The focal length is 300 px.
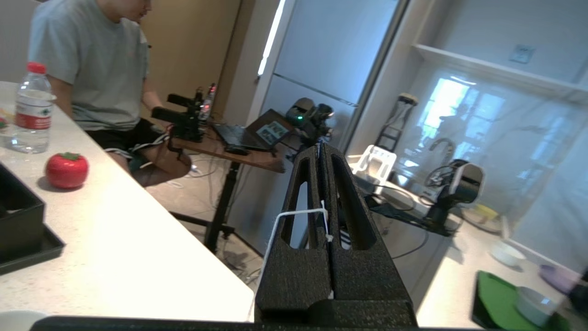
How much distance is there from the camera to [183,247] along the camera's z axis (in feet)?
1.874

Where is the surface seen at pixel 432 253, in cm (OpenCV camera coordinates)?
(58.9, 35.9, 125.3)

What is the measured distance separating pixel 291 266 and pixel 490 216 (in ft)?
5.923

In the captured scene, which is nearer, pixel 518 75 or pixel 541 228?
pixel 541 228

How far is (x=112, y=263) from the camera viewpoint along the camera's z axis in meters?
0.479

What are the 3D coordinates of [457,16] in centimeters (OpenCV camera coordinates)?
(97.0, -89.8, 173.7)

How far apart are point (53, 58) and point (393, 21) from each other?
145.1 centimetres

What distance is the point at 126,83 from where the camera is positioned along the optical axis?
54.06 inches

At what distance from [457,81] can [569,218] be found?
3.287 ft

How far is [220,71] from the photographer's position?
3113 millimetres

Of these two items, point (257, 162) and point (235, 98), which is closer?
point (257, 162)

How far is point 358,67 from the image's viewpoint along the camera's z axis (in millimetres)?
1538

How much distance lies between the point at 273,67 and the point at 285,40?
180 millimetres

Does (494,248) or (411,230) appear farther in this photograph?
(411,230)

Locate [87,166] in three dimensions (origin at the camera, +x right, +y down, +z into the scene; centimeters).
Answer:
(-44.6, -0.4, 63.9)

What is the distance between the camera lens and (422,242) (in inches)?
50.46

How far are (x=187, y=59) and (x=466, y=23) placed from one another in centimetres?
223.1

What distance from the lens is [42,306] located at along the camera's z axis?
38.3 centimetres

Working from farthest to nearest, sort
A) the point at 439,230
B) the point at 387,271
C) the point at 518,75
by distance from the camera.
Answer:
the point at 518,75
the point at 439,230
the point at 387,271

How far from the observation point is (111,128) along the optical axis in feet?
4.397

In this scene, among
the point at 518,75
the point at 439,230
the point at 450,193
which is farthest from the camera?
the point at 518,75

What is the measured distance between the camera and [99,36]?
120.9 cm

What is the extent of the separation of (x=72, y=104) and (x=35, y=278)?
1.067m
